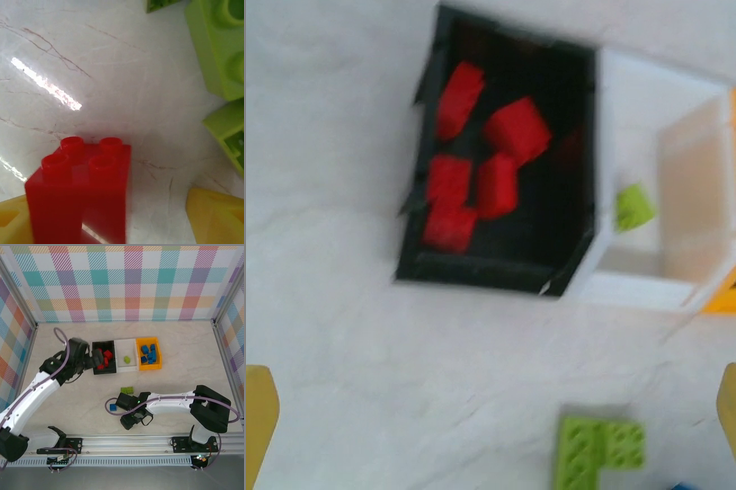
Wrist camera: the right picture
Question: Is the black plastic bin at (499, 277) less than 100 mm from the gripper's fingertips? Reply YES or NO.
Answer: NO

